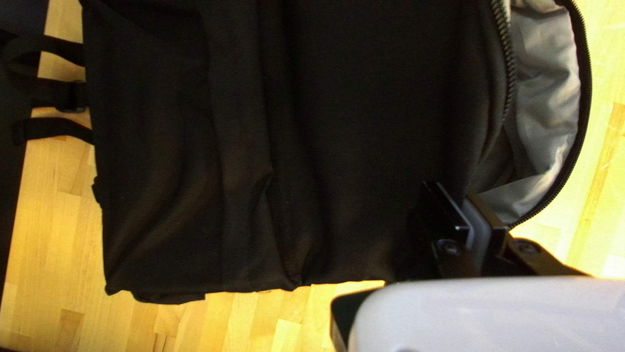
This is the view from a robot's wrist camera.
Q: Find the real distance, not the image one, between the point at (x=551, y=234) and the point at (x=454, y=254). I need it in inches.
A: 14.1in
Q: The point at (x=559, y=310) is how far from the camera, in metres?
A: 0.073m, roughly.
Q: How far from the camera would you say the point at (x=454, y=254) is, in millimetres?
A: It's roughly 111mm from the lens.
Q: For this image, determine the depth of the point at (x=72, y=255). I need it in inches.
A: Maybe 15.9in.
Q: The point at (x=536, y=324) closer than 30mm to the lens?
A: no
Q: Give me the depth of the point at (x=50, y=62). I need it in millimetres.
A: About 382mm from the camera.
